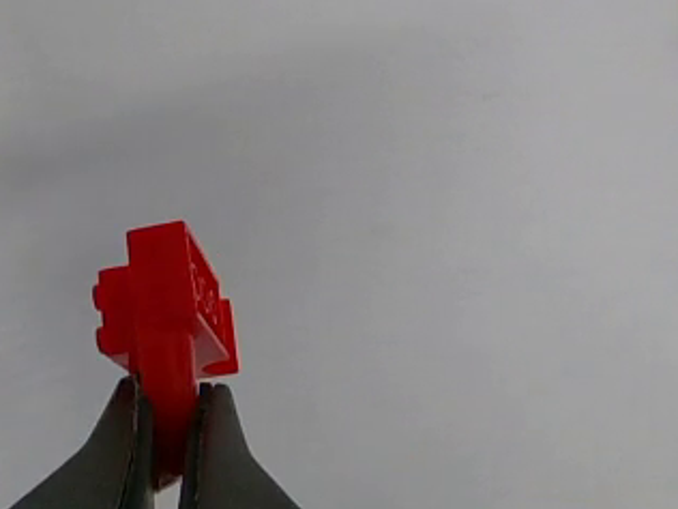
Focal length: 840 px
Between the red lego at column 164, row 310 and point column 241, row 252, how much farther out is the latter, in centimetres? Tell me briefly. Approximately 20.7cm.
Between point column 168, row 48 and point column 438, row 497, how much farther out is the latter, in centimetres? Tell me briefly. Approximately 8.3cm.
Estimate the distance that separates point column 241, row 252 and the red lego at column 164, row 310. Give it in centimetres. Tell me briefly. It comes to 20.8cm.
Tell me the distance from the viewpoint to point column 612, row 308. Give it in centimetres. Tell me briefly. 41.3cm.
